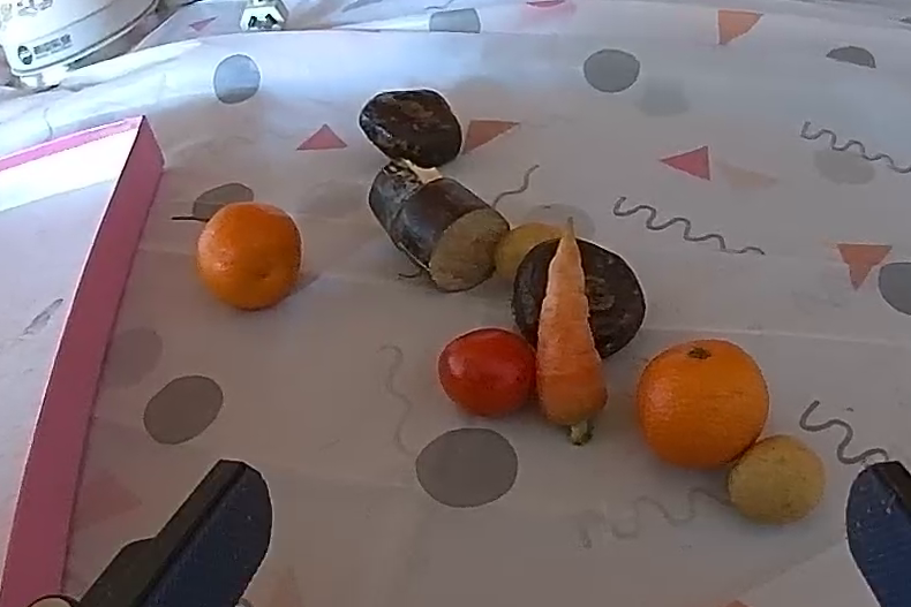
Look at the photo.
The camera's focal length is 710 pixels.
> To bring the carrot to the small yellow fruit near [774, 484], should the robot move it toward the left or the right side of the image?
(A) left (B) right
(B) right
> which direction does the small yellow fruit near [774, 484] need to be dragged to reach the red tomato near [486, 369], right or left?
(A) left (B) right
(A) left
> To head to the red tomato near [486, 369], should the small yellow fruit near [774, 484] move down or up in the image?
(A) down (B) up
(B) up
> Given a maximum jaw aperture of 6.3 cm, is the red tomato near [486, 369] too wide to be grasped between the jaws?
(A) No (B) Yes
(A) No
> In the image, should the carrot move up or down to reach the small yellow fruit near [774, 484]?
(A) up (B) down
(B) down
